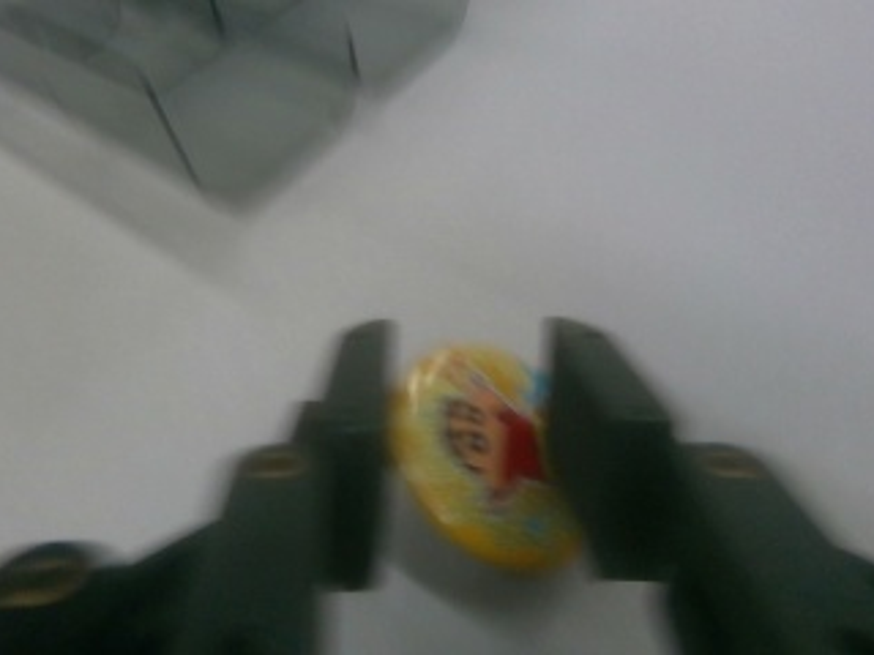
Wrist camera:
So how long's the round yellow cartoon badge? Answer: approximately 3.4 cm
